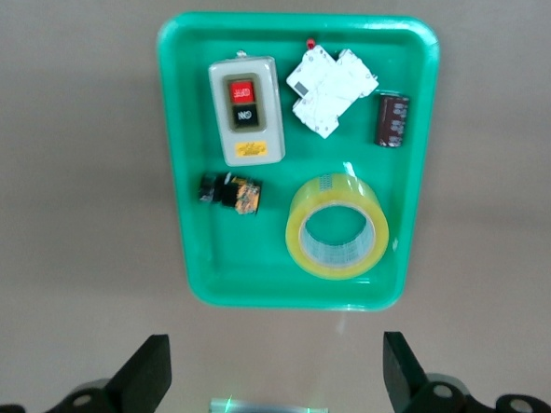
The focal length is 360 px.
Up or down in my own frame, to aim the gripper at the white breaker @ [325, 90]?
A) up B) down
A)
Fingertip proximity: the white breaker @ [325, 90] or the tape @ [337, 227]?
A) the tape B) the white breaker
B)
